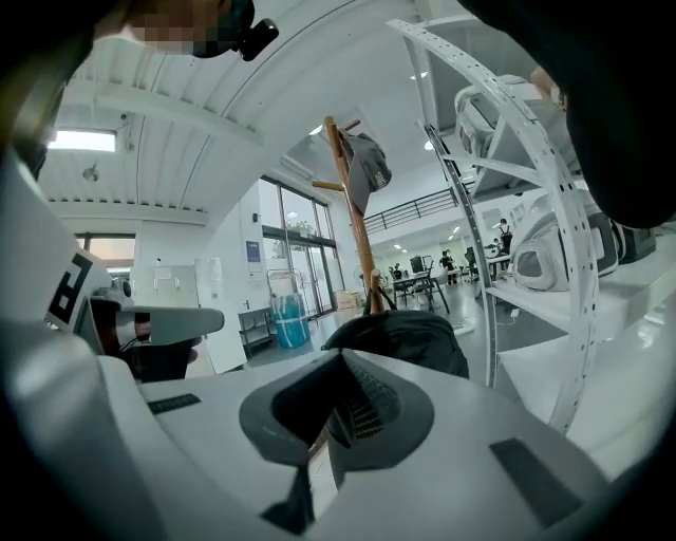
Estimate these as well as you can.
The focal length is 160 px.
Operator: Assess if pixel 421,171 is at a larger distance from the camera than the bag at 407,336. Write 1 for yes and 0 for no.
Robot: 1
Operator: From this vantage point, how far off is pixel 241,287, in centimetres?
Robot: 273.1cm
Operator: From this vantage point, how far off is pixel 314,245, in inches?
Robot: 207.2in
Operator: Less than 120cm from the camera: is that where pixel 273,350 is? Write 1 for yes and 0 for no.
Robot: 0
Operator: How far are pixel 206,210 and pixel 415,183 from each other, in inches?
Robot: 249.8in
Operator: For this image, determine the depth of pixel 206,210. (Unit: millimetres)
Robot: 2267mm
